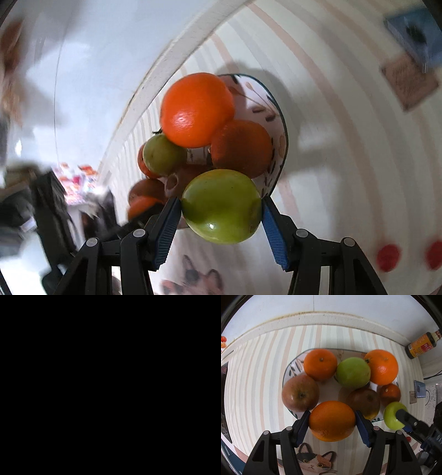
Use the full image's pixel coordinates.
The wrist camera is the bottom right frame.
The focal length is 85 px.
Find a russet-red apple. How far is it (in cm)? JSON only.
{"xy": [300, 393], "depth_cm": 10.7}
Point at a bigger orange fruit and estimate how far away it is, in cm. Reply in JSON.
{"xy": [382, 367], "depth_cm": 12.6}
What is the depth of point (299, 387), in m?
0.107
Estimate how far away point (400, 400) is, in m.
0.208
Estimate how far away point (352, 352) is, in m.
0.176
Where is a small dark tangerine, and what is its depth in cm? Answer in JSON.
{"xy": [390, 394], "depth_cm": 14.3}
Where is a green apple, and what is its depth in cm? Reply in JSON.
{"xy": [353, 372], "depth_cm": 12.2}
